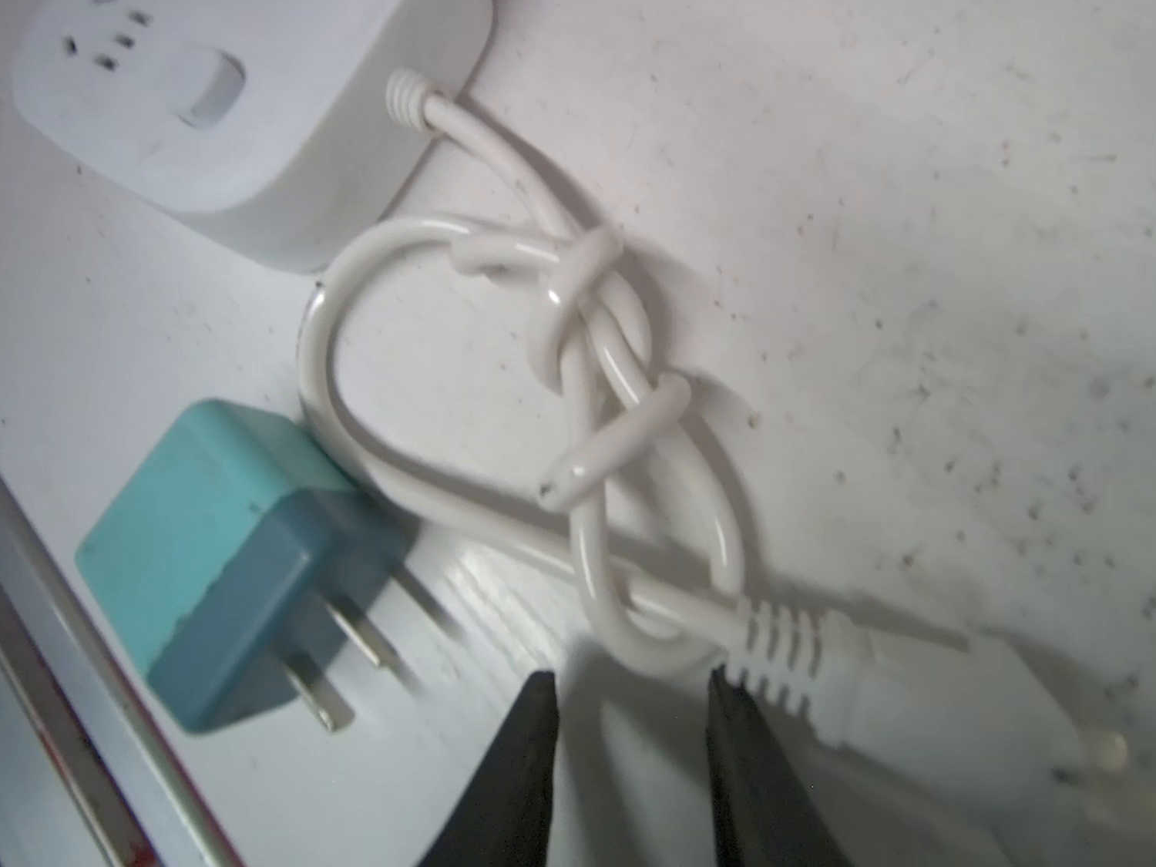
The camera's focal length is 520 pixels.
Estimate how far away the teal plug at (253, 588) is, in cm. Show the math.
True size: about 5.0 cm
Opposite edges: (134, 474), (328, 660)
Size in the image = sqrt((328 - 134)^2 + (660 - 474)^2) = 269 px
Distance = focal length * true size / size in the image = 520 * 5.0 / 269 = 9.7 cm
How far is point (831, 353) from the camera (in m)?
0.107
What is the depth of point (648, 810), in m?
0.096
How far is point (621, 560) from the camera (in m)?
0.105
